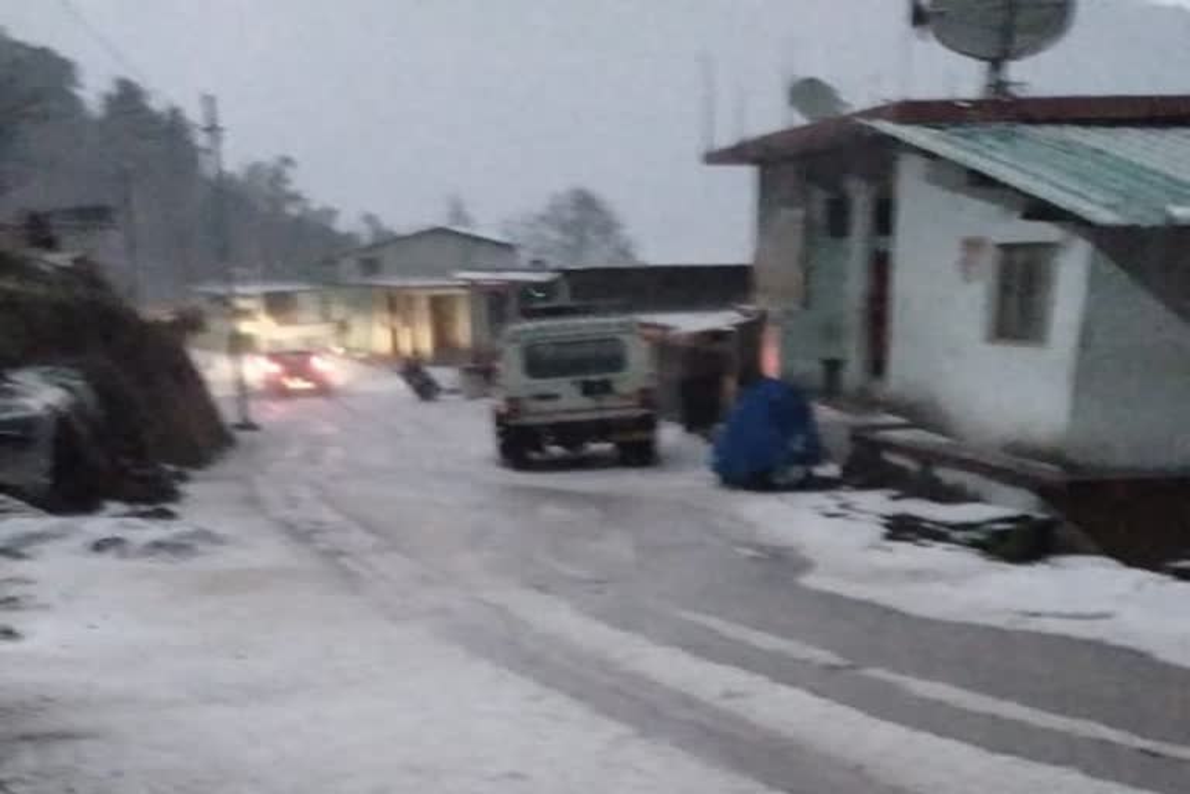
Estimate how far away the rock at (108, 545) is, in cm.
1014.5
